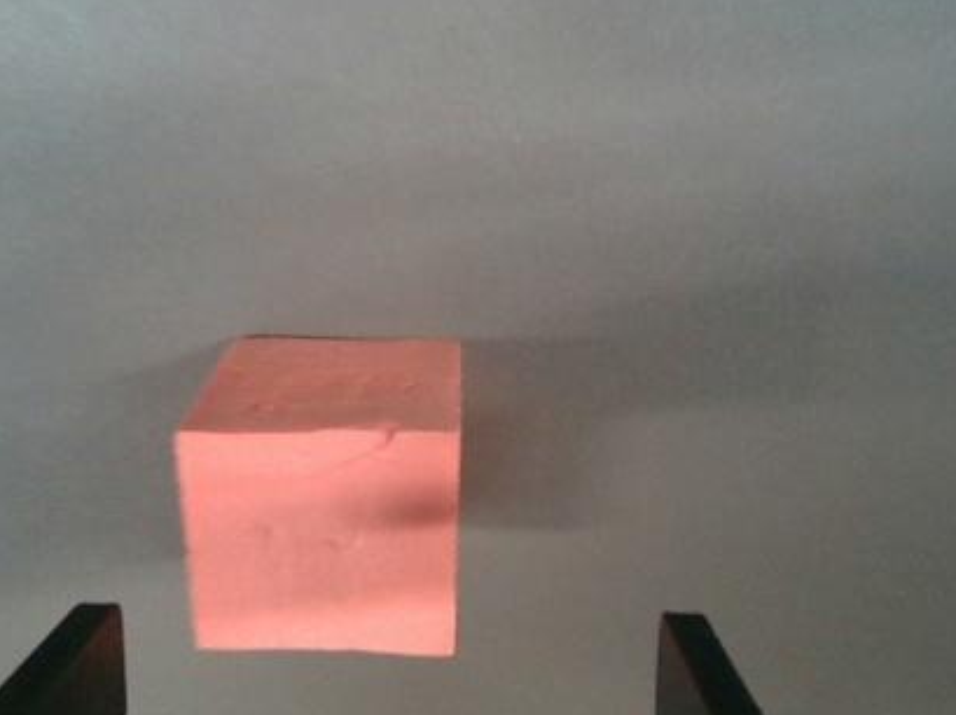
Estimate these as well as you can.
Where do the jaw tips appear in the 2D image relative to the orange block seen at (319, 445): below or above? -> below
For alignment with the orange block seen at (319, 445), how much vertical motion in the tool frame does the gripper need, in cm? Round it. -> up by 3 centimeters
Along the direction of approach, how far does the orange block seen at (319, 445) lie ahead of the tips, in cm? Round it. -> 3 centimeters
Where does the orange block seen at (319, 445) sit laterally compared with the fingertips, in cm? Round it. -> left by 2 centimeters
